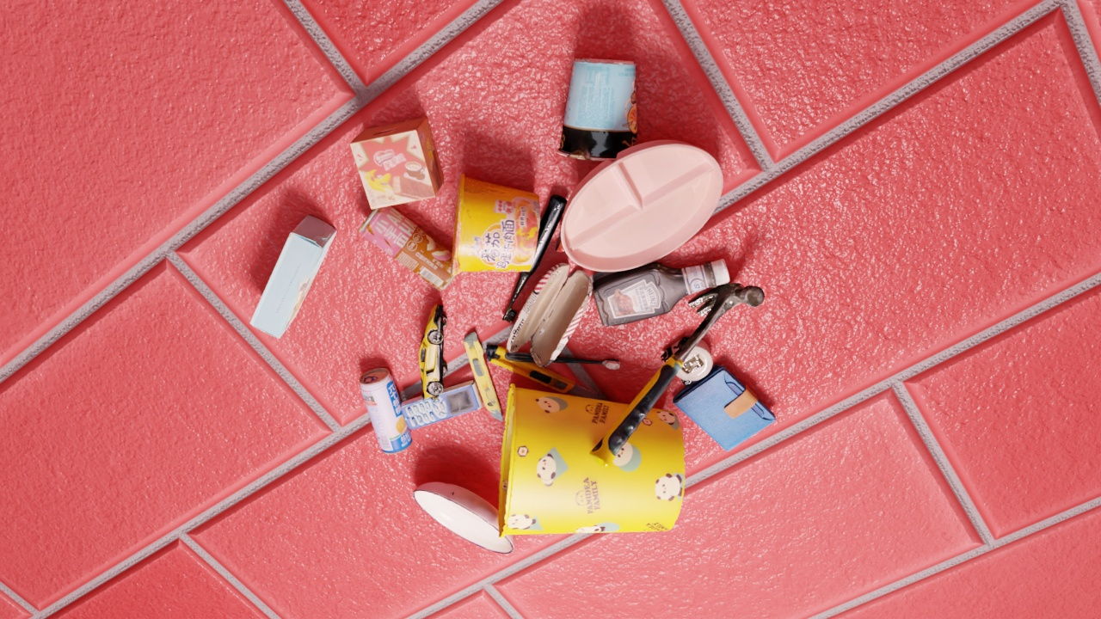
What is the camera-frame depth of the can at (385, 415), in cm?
126.5
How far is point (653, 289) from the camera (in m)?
1.129
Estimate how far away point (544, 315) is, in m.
1.124
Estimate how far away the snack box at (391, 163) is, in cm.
106.8
